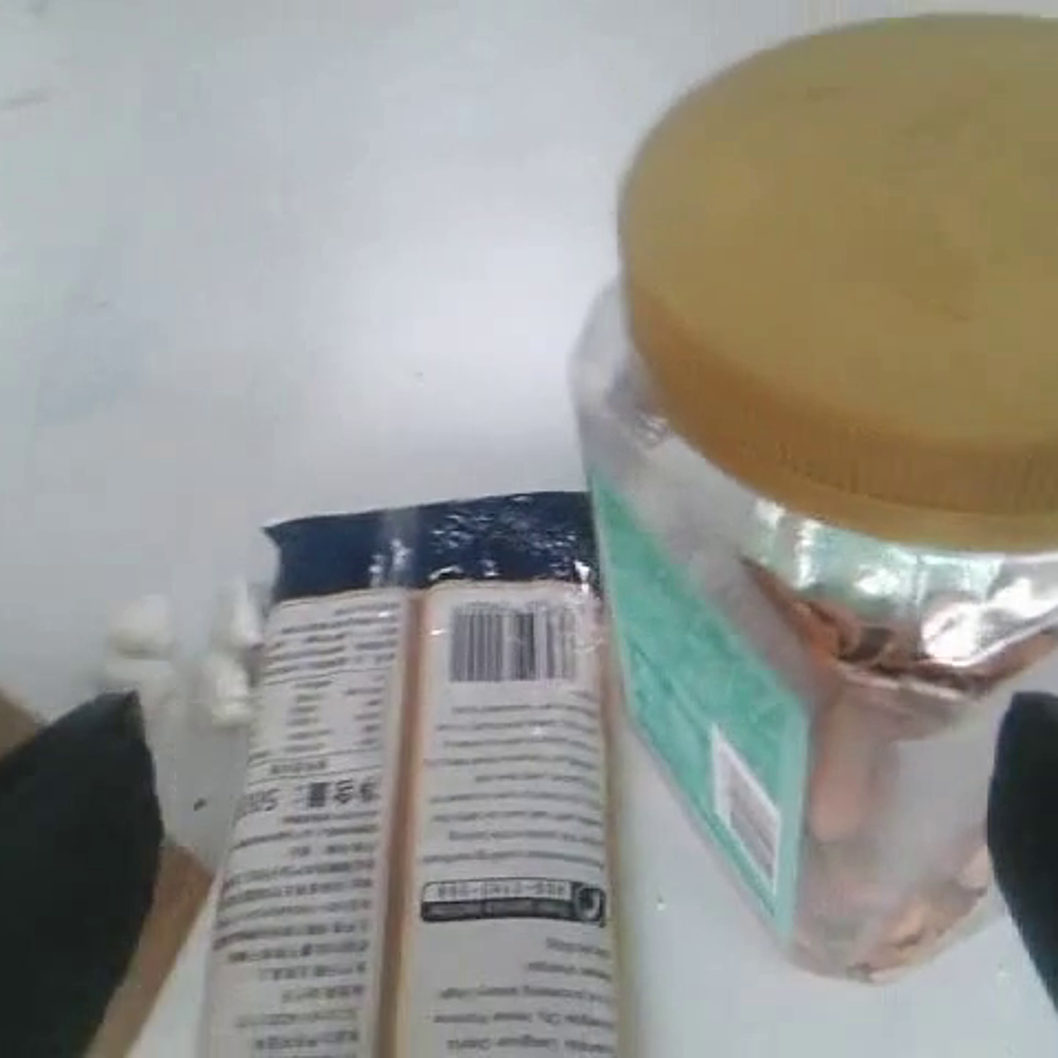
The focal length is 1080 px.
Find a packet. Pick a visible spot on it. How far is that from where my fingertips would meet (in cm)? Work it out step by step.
Where the fingertips would meet: pixel (576, 769), depth ≈ 12.0 cm
Packet: pixel (415, 909), depth ≈ 22.3 cm
Forward = object depth - fingertip depth = 22.3 - 12.0 = 10.3 cm
Right of the fingertips ≈ -3.2 cm
Down from the fingertips ≈ 5.6 cm
Straight-line distance = √(forward² + right² + down²) = √(10.3² + (-3.2)² + 5.6²) = 12.2 cm
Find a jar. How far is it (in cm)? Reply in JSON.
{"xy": [924, 358], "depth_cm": 12.3}
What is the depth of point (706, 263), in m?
0.139
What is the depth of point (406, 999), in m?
0.212
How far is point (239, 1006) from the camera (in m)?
0.216
